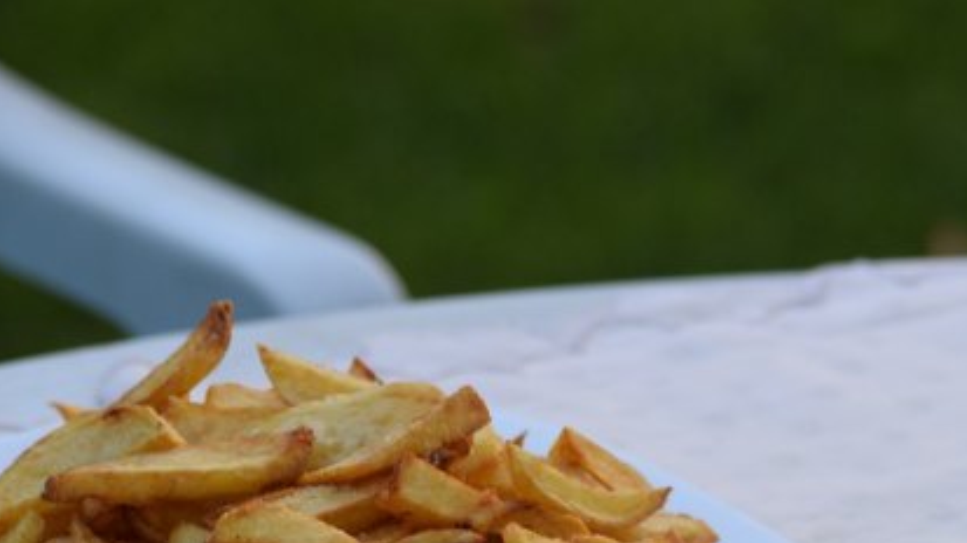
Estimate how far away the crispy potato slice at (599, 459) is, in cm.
116.9
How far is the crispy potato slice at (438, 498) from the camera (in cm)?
109.8
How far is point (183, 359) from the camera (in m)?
1.152
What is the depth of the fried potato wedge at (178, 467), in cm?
109.9
